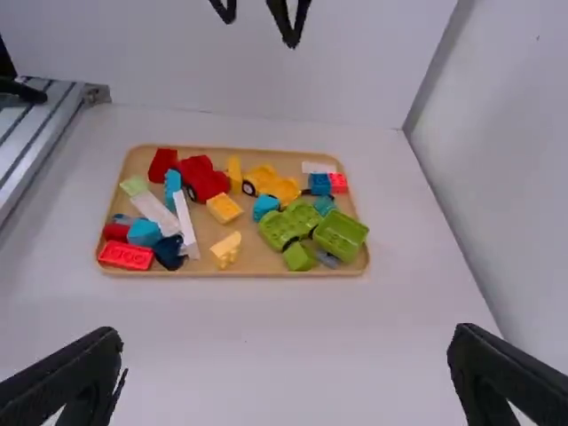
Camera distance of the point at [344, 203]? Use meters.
0.594 m

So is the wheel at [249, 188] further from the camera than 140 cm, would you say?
No

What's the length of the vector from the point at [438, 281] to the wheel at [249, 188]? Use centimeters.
32.5 cm

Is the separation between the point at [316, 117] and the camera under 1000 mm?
Yes

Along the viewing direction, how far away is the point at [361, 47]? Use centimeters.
65.1 cm

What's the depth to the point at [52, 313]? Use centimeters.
40.1 cm

